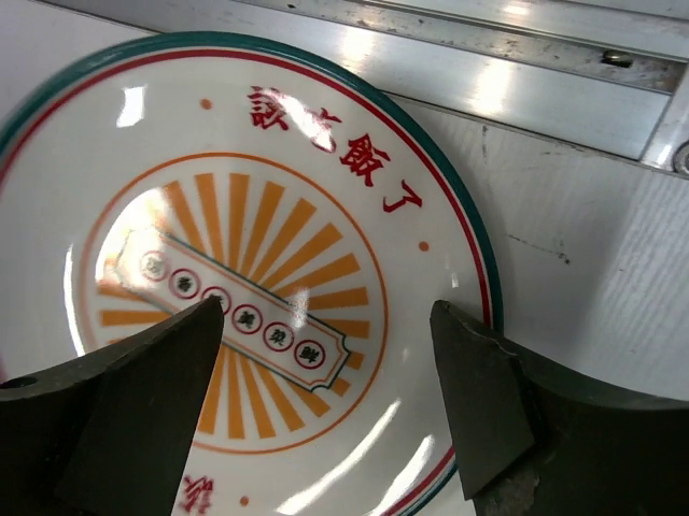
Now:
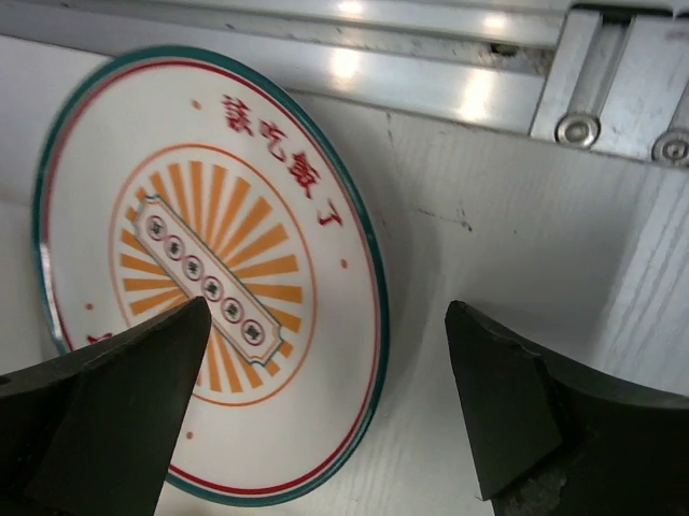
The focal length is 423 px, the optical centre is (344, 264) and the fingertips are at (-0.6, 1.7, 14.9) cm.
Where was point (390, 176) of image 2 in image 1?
[477, 194]
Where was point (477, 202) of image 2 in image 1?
[577, 232]
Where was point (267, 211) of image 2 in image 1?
[311, 213]
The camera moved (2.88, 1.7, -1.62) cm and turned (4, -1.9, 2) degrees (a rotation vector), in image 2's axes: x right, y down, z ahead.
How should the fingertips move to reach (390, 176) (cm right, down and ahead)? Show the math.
Same point in image 1: (477, 194)
Lens distortion: small
Corrected for the turn = (477, 194) rotated by (-4, 1.9, -2) degrees = (489, 219)
Shift in x = 489 − 390 = 99 px
Pixels from centre = 489 − 344 = 145 px
Depth = (focal length × move right − pixels from centre × move ahead) / shift = (423 × 2.88 − 145 × (-1.62)) / 99 = (1218.24 − (-234.9)) / 99 = 1453.14 / 99 = 14.7 cm
Right of the camera = (x − centre x) × depth / focal length = (390 − 344) × 14.7 / 423 = 1.6 cm
Down from the camera = (y − centre y) × depth / focal length = (176 − 264) × 14.7 / 423 = -3.1 cm
Offset = (right, down, depth) − fingertips = (1.6, -3.1, 14.7) − (-0.6, 1.7, 14.9) = (2.2, -4.8, -0.2) cm
Would the fingertips close on that exact spot? no
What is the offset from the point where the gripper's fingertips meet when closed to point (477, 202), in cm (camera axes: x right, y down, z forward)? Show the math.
Same point in image 1: (577, 232)
Lens distortion: small
Corrected for the turn = (577, 232) rotated by (-4, 1.9, -2) degrees = (594, 253)
Shift in x = 594 − 477 = 117 px
Pixels from centre = 594 − 344 = 250 px
Depth = (focal length × move right − pixels from centre × move ahead) / shift = (423 × 2.88 − 250 × (-1.62)) / 117 = (1218.24 − (-405)) / 117 = 1623.24 / 117 = 13.9 cm
Right of the camera = (x − centre x) × depth / focal length = (477 − 344) × 13.9 / 423 = 4.4 cm
Down from the camera = (y − centre y) × depth / focal length = (202 − 264) × 13.9 / 423 = -2.0 cm
Offset = (right, down, depth) − fingertips = (4.4, -2.0, 13.9) − (-0.6, 1.7, 14.9) = (5.0, -3.7, -1.0) cm
Would the fingertips close on that exact spot? no
